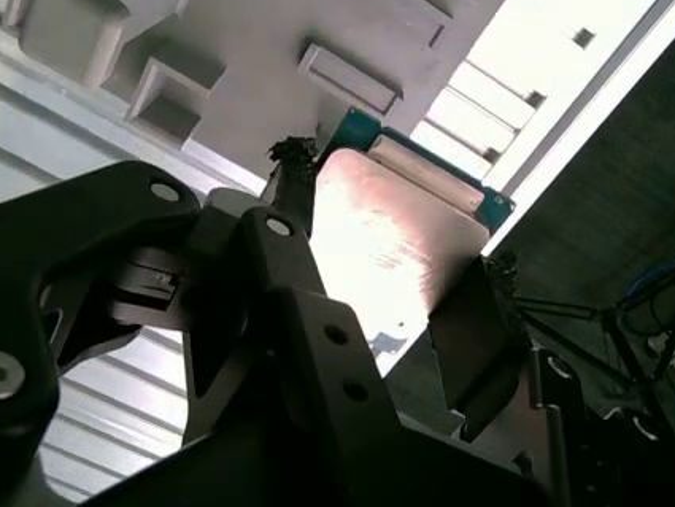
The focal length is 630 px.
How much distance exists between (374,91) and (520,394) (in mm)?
261

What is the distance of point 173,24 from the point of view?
0.343 metres

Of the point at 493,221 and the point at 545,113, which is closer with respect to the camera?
the point at 493,221

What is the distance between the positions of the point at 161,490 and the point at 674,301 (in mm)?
1468

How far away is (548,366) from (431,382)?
1505 millimetres

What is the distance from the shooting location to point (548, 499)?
81 mm

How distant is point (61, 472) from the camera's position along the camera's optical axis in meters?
0.541

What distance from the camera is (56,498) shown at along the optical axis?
6.5cm

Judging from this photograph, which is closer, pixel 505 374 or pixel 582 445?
pixel 582 445

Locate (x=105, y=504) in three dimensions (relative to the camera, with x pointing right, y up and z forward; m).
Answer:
(-0.023, -0.024, 0.060)

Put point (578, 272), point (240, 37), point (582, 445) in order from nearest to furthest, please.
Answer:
point (582, 445), point (240, 37), point (578, 272)

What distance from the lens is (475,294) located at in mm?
143

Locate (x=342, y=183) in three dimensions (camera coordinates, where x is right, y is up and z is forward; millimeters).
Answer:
(1, 15, 138)

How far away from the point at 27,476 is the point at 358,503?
3.5 cm

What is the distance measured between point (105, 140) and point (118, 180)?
12.10 inches

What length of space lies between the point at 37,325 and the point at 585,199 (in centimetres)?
134.6

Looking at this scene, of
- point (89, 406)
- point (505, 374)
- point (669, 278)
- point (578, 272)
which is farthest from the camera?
point (578, 272)

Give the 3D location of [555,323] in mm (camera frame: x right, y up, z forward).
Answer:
(475, -153, 1368)

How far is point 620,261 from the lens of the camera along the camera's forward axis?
136.1 centimetres

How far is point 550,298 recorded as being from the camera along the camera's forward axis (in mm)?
1409

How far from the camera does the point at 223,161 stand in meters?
0.389

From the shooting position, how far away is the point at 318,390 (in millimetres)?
75
